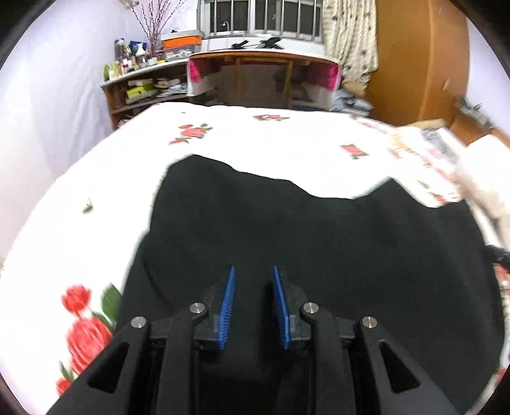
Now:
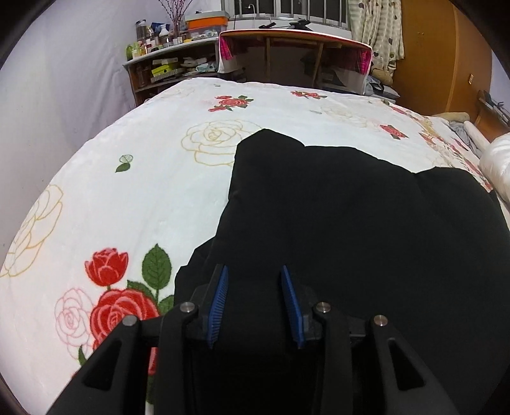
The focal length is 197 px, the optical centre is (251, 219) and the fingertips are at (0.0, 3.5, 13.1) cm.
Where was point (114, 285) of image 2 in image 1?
[83, 315]
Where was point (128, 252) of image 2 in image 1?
[91, 289]
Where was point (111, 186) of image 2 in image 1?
[77, 227]
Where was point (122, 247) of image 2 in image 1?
[87, 284]
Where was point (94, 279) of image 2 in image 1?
[69, 310]
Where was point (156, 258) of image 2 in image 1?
[110, 294]
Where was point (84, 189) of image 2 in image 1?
[54, 230]
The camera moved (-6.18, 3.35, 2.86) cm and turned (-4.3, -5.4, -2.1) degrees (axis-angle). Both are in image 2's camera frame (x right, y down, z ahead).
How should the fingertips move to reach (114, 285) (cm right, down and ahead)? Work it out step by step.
In image 1: (83, 315)
Lens distortion: too large to triangulate
Depth: about 14.8 cm
Right of the camera: about -13.3 cm
Down from the camera: about 6.4 cm
From the fingertips = (right, down, depth) - fingertips = (-13.3, 6.4, 14.8) - (0.0, 3.5, 13.1) = (-13.3, 2.9, 1.7) cm
If I closed now, would that point be between the fingertips? no
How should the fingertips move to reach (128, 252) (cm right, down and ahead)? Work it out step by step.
In image 1: (91, 289)
Lens distortion: too large to triangulate
Depth: about 17.3 cm
Right of the camera: about -12.9 cm
Down from the camera: about 3.5 cm
From the fingertips = (right, down, depth) - fingertips = (-12.9, 3.5, 17.3) - (0.0, 3.5, 13.1) = (-12.9, 0.0, 4.2) cm
If I closed now, would that point be between the fingertips? no
